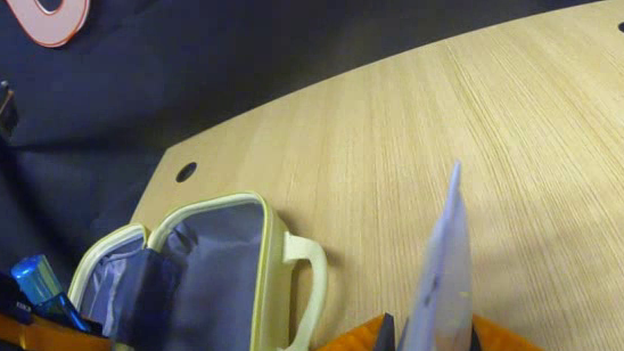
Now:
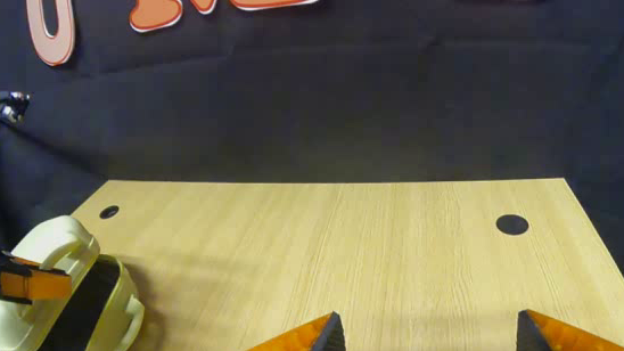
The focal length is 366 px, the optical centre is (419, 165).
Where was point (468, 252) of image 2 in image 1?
[618, 54]
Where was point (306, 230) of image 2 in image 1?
[450, 81]
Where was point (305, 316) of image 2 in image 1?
[514, 145]
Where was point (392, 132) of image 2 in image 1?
out of view
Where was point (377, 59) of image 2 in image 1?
out of view
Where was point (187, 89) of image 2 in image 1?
out of view
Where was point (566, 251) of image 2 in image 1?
out of view
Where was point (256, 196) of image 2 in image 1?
[368, 77]
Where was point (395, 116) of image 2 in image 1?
out of view
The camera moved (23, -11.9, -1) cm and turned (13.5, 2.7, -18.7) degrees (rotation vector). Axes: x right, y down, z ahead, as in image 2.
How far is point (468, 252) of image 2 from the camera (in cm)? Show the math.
Same point in image 1: (618, 54)
Lens distortion: too large to triangulate
Depth ≈ 52.9 cm
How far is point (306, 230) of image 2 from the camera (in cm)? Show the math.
Same point in image 1: (450, 81)
Lens distortion: too large to triangulate
Depth ≈ 57.6 cm
